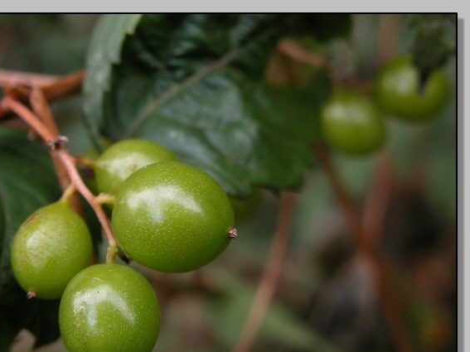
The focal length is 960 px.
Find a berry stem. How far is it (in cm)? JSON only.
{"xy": [67, 165], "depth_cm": 8.6}
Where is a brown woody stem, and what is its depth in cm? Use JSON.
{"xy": [381, 282], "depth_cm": 13.5}
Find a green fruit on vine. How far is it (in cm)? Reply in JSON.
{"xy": [172, 218], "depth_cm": 7.8}
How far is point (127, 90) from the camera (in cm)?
10.7
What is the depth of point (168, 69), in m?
0.109
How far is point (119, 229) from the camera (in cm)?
7.9
